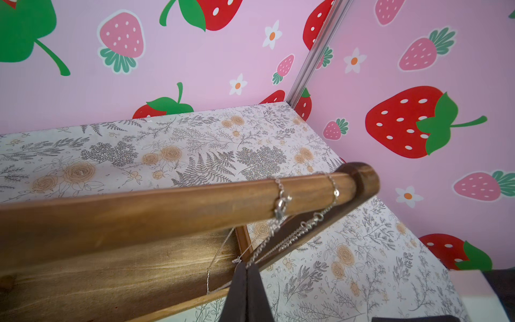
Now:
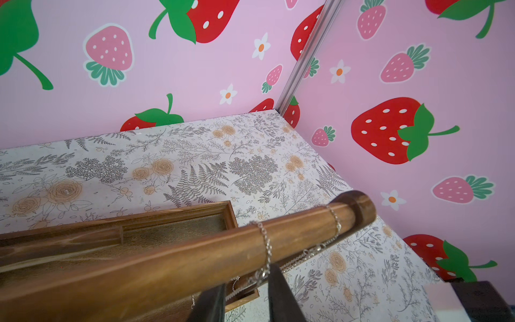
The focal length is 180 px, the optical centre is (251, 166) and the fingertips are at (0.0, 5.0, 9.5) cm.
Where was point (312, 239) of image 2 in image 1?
[306, 201]
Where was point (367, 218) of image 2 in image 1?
[369, 189]
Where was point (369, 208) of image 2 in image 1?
[372, 179]
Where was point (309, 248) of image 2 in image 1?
[305, 216]
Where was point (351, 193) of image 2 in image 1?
[353, 163]
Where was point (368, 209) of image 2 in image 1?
[371, 180]
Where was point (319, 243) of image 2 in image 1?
[315, 211]
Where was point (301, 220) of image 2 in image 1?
[295, 182]
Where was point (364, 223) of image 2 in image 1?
[366, 195]
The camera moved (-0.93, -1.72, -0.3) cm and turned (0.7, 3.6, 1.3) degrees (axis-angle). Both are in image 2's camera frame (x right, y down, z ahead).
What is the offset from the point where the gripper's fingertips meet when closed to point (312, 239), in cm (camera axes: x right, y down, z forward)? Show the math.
In image 1: (306, 201)
Lens distortion: small
With the camera's turn undone = (306, 201) rotated by (-0.7, -3.6, -1.3) degrees = (295, 202)
Shift in y = 202 - 239 = -37 px
Pixels from centre = 202 - 166 = 36 px
Depth = (focal length × move down - pixels from centre × move ahead) / shift = (180 × (-1.72) - 36 × (-0.3)) / (-37) = (-309.6 - (-10.8)) / (-37) = -298.8 / (-37) = 8.1 cm
Right of the camera ≈ 2.8 cm
Down from the camera ≈ 3.0 cm
Offset = (right, down, depth) - fingertips = (2.8, 3.0, 8.1) - (0.0, 5.0, 9.5) = (2.8, -2.0, -1.4) cm
Between the fingers? no
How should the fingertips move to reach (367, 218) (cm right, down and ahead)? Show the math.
In image 1: (369, 189)
Lens distortion: small
With the camera's turn undone = (369, 189) rotated by (-0.7, -3.6, -1.3) degrees = (354, 188)
Shift in y = 188 - 218 = -30 px
Pixels from centre = 188 - 166 = 22 px
Depth = (focal length × move down - pixels from centre × move ahead) / shift = (180 × (-1.72) - 22 × (-0.3)) / (-30) = (-309.6 - (-6.6)) / (-30) = -303 / (-30) = 10.1 cm
Right of the camera ≈ 6.6 cm
Down from the camera ≈ 2.7 cm
Offset = (right, down, depth) - fingertips = (6.6, 2.7, 10.1) - (0.0, 5.0, 9.5) = (6.6, -2.3, 0.6) cm
Between the fingers? no
